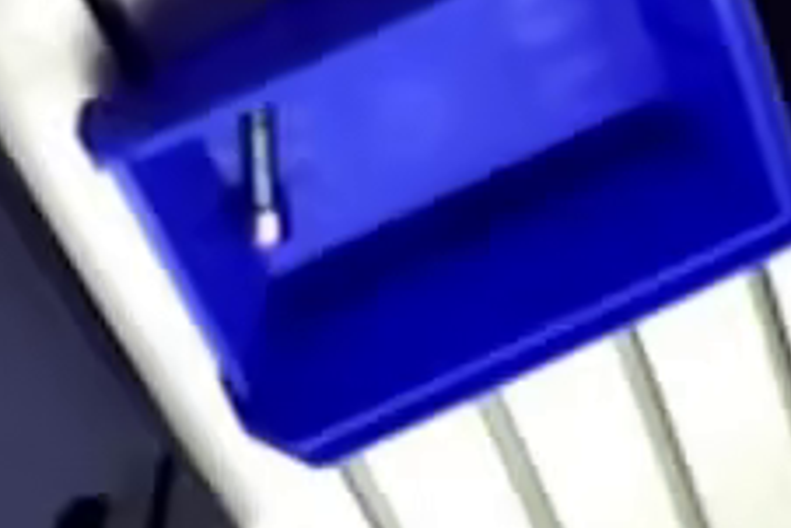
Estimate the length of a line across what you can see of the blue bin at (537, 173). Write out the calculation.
True span ≈ 17.0 cm
Edge pixels: (182, 290), (753, 23)
Span in pixels = √((753 − 182)² + (290 − 23)²) = 630 px
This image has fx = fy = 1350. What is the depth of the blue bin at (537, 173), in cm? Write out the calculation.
Distance = focal length × true span / span in pixels = 1350 × 17.0 / 630 = 36.4 cm
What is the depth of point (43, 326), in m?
0.403
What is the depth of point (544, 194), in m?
0.399
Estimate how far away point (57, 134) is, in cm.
38.5
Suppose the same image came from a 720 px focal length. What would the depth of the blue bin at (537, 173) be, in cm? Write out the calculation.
Distance = focal length × true span / span in pixels = 720 × 17.0 / 630 = 19.4 cm
